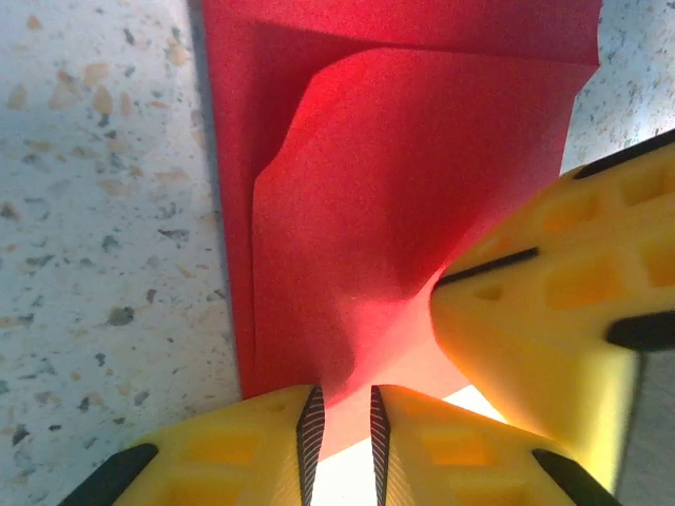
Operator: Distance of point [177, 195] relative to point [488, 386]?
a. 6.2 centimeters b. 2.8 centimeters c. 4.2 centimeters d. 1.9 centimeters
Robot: a. 6.2 centimeters
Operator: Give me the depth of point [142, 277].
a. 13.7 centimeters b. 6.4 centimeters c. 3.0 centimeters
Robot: b. 6.4 centimeters
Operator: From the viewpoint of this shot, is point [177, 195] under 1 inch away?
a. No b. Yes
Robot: a. No
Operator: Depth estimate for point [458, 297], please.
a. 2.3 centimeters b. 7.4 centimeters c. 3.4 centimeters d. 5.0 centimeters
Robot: b. 7.4 centimeters
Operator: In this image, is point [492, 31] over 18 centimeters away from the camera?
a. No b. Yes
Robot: a. No
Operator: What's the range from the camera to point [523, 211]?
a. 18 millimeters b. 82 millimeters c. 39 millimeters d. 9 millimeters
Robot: b. 82 millimeters
